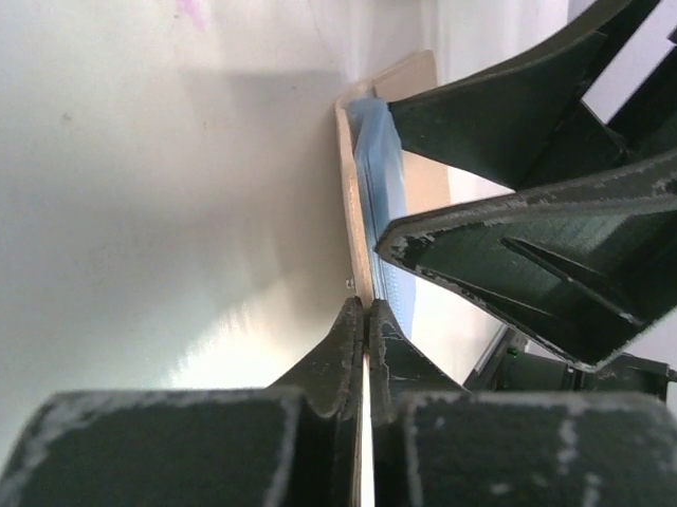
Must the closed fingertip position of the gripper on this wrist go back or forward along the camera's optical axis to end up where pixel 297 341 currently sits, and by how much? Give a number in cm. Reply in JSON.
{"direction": "forward", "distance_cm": 2.8}

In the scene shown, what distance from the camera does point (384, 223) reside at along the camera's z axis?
0.556 feet

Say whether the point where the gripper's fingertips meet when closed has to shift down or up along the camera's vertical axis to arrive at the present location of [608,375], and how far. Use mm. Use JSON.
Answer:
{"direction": "down", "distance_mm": 90}

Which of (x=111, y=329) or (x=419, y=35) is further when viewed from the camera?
(x=419, y=35)

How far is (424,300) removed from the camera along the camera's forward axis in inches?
10.98

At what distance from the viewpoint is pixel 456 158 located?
0.634 ft

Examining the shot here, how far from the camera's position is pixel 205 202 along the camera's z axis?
0.432 ft

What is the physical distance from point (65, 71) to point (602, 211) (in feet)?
0.426

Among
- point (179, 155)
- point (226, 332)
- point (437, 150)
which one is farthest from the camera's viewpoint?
point (437, 150)

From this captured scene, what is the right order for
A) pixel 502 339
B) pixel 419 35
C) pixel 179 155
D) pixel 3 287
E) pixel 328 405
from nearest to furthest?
pixel 328 405
pixel 3 287
pixel 179 155
pixel 419 35
pixel 502 339

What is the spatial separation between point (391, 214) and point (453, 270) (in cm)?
4.6

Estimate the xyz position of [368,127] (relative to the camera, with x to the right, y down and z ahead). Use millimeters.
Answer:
(12, -48, 172)

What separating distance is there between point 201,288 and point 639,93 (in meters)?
0.184

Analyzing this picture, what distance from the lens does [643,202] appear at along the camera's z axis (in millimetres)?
110

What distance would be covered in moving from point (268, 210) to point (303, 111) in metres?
0.038

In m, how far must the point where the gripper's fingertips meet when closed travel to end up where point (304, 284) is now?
0.035

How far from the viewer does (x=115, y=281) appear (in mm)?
113

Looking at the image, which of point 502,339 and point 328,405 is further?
point 502,339

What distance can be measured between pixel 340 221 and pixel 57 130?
4.31 inches

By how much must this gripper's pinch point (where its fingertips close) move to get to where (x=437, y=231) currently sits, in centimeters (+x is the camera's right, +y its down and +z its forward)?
(1.8, -2.5, -2.2)

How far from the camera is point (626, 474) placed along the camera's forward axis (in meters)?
0.029

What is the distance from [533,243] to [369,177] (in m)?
0.064

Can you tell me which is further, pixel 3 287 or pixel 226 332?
pixel 226 332

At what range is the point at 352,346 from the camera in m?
0.102

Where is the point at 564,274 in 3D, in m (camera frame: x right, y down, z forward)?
(0.068, 0.006, 0.132)

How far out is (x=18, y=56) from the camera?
0.299 feet

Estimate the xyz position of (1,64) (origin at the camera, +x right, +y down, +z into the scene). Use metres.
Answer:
(-0.063, -0.035, 0.089)
